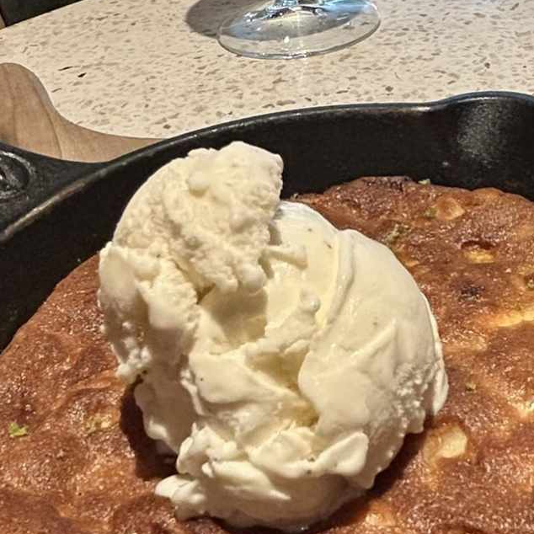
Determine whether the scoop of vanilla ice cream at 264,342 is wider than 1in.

Yes

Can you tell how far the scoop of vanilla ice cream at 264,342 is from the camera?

The camera is 24.6cm from the scoop of vanilla ice cream at 264,342.

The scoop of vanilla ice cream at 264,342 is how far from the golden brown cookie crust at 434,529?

About 4.8cm.

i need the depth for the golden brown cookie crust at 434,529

I'd say 24.8cm.

